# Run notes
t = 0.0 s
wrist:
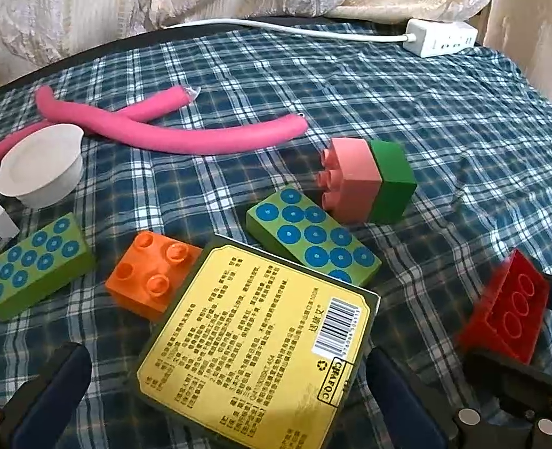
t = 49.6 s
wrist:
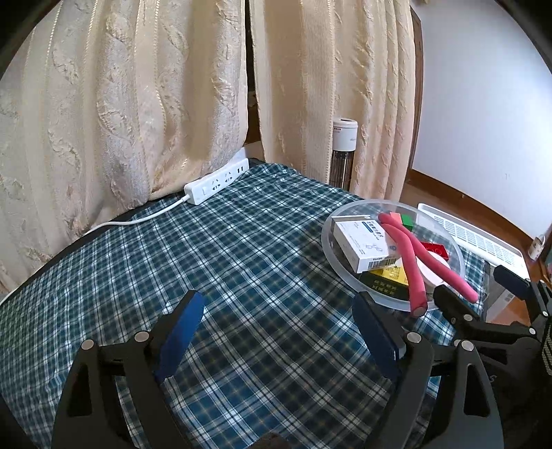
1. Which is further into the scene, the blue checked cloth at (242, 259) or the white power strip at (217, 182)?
The white power strip.
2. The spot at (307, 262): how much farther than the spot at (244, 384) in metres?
0.122 meters.
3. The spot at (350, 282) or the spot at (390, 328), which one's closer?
The spot at (390, 328).
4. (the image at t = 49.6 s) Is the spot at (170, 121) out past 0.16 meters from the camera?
Yes.
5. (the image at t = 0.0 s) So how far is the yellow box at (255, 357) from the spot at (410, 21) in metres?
0.409 meters.
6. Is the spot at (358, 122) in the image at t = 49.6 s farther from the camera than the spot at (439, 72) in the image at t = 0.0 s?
Yes.
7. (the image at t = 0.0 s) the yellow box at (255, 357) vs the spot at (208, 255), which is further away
The spot at (208, 255).
